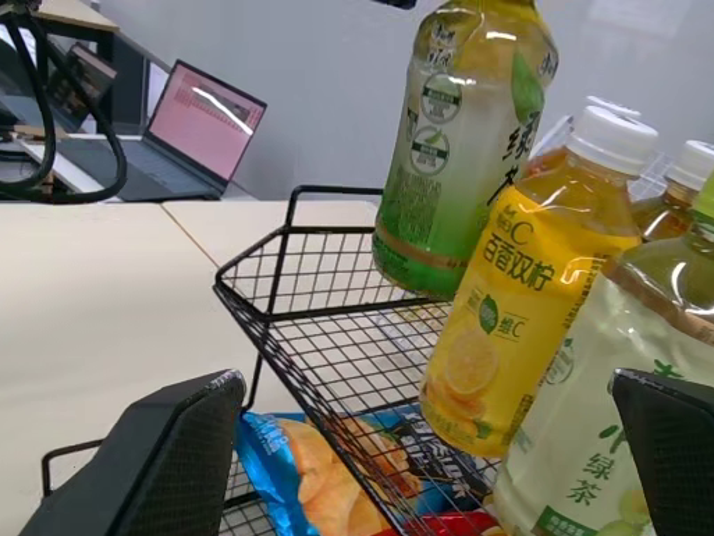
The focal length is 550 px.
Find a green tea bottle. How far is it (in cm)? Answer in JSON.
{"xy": [485, 56], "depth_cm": 22.4}
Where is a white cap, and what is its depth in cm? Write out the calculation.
Position in the image: (617, 142)
Opposite edges: (576, 126), (651, 155)
Size in pixels = √((651 - 576)² + (155 - 126)²) = 80 px
Actual size ≈ 3.0 cm
Depth = focal length · actual size / size in pixels = 550 · 3.0 / 80 = 20.6 cm
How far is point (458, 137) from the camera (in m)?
0.237
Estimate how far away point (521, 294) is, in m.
0.215
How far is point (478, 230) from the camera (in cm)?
25.7
